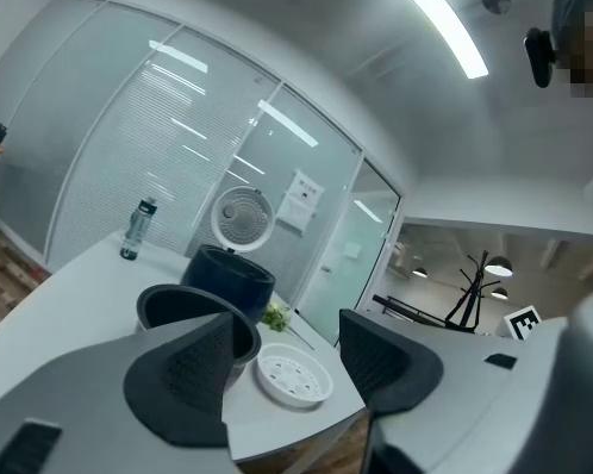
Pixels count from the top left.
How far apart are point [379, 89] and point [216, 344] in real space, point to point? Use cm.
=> 255.0 centimetres.
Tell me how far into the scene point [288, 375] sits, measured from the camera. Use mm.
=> 440 millimetres.
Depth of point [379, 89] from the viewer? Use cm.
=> 162.3 centimetres.
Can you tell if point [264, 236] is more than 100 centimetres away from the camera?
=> No.
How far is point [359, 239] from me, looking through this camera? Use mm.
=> 2476 millimetres.
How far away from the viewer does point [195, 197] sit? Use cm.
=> 117.0 centimetres.
